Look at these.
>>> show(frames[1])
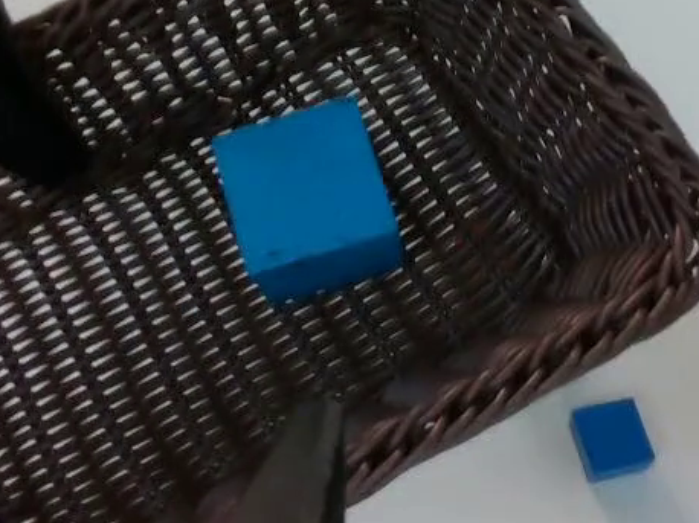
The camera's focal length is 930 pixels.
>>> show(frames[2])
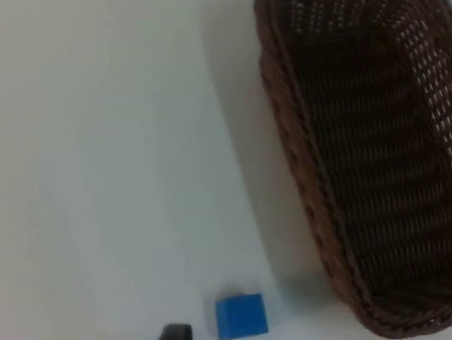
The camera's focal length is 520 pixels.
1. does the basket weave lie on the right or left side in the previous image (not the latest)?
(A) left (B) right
(A)
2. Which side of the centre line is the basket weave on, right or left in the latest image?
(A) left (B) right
(B)
